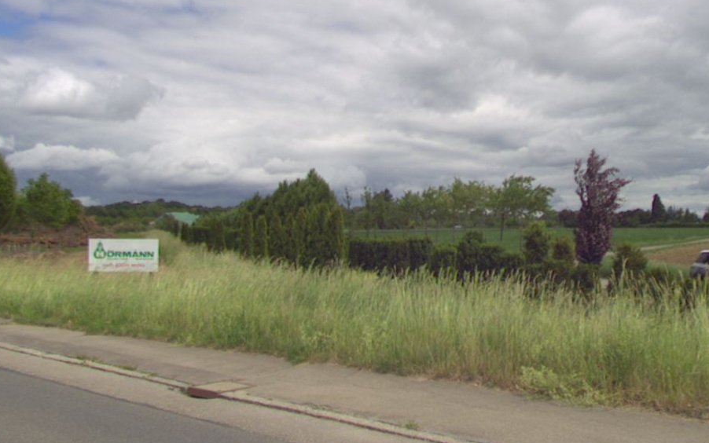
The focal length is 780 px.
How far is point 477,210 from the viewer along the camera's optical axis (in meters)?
32.5

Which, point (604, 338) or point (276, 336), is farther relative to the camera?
point (276, 336)

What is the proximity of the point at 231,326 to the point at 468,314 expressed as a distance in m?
3.47

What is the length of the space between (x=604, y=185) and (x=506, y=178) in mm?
6274

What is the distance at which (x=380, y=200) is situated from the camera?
45385 millimetres

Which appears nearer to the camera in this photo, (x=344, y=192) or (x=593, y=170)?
(x=593, y=170)

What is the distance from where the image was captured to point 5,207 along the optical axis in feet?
120

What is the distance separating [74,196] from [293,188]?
18.8 m

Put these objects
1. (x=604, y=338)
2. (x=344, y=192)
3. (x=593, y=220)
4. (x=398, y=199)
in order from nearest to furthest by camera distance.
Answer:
(x=604, y=338) < (x=593, y=220) < (x=398, y=199) < (x=344, y=192)

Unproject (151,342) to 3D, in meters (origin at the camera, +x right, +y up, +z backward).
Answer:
(-2.91, -1.69, -11.61)

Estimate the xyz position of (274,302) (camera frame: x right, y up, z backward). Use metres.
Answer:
(-1.26, -1.27, -12.77)

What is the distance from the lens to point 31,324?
14216 millimetres

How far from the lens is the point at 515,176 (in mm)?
28968

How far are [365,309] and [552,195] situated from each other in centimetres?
1758

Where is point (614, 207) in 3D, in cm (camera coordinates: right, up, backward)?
(794, 40, -2336)

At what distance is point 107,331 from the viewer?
12601 mm

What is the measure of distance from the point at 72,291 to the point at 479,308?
9015 mm

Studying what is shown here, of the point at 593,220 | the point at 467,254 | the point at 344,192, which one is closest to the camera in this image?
the point at 467,254

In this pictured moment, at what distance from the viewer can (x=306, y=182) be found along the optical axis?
62080 mm

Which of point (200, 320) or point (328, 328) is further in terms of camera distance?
point (200, 320)

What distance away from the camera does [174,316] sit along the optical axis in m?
12.2

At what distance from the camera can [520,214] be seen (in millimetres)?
29577

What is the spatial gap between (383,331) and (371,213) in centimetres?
3722
